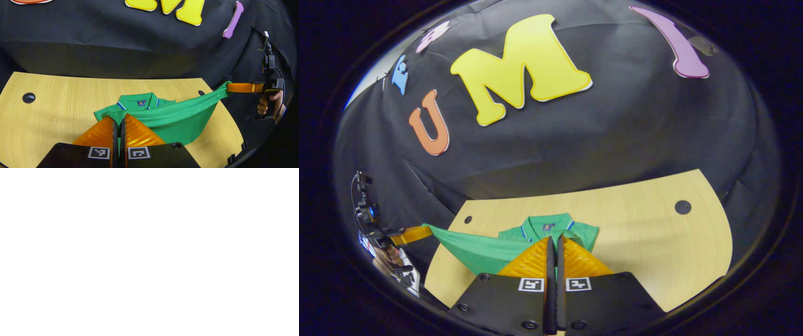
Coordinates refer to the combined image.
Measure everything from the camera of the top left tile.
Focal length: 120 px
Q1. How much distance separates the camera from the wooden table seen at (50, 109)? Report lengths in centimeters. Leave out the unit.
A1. 29.0

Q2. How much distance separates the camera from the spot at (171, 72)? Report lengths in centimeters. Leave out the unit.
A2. 63.0

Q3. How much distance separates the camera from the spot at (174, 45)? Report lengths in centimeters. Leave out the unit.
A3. 48.4

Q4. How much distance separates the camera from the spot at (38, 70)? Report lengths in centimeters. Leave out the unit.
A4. 33.8

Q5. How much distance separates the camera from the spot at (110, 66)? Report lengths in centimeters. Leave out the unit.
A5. 46.1

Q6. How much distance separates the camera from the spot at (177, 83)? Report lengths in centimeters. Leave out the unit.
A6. 68.2

